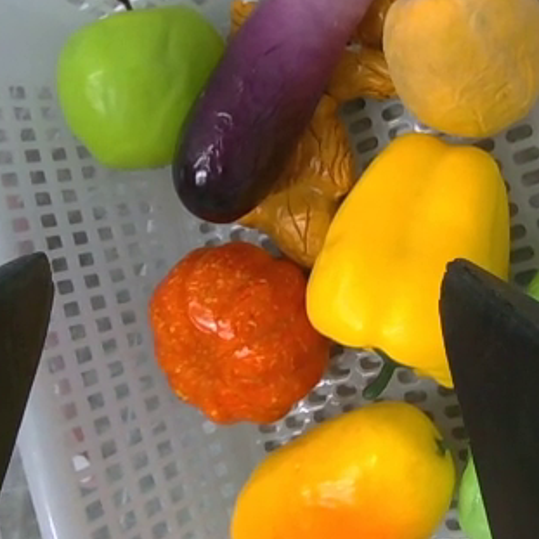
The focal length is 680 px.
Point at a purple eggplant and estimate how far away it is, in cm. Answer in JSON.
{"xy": [248, 118], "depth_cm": 26.3}
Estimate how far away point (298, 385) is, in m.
0.28
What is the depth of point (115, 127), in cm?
29.1
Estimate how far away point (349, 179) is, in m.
0.29
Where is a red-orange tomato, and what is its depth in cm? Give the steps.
Position in the image: (241, 356)
Endpoints: (205, 248), (270, 422)
Apparent size = sqrt((270 - 205)^2 + (422 - 248)^2) = 186 px
True size ≈ 7.8 cm
Distance from the camera = focal length * true size / apparent size = 680 * 7.8 / 186 = 28.5 cm
